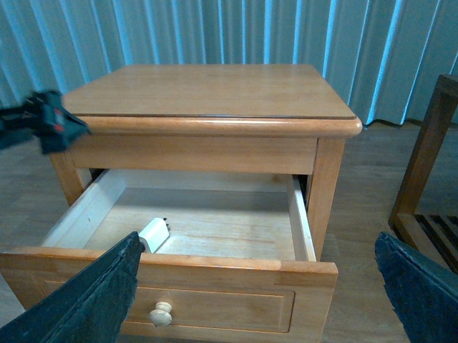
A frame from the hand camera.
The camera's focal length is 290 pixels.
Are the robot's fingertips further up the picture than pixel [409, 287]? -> Yes.
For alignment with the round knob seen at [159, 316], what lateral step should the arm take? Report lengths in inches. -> Left: 3.2 in.
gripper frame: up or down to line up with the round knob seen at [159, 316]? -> Down.
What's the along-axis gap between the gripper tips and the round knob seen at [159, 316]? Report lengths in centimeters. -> Approximately 10.8 cm.
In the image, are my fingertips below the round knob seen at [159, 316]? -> No.
